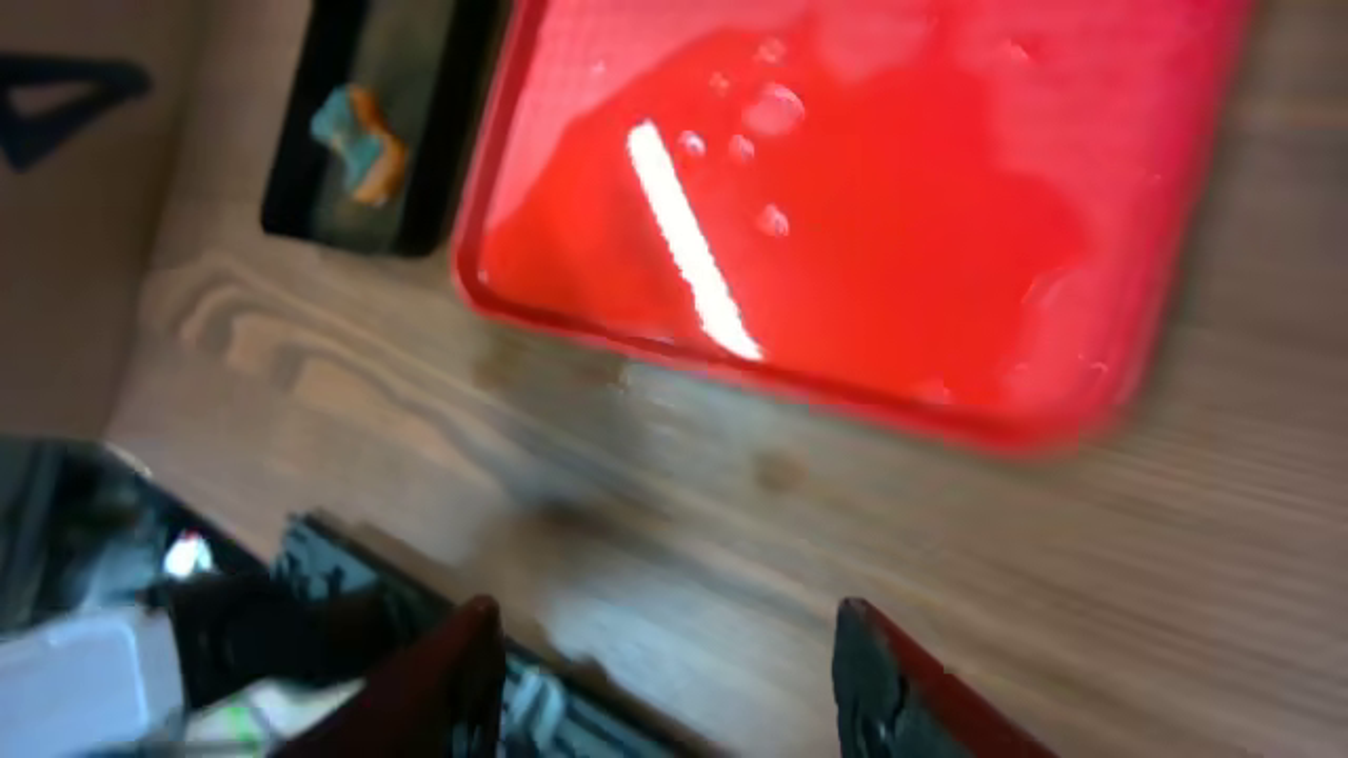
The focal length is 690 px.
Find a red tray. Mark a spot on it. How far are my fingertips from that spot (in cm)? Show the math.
Where the fingertips would meet: at (666, 627), depth ≈ 9.5 cm
Red tray: at (843, 190), depth ≈ 35.8 cm
Ahead = object depth - fingertip depth = 35.8 - 9.5 = 26.3 cm
Right of the fingertips ≈ 9.2 cm
Down from the fingertips ≈ -13.2 cm
Straight-line distance = √(ahead² + right² + down²) = √(26.3² + 9.2² + (-13.2)²) = 30.8 cm
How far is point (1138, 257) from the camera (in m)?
0.29
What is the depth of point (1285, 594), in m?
0.25
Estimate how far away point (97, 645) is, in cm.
29.7
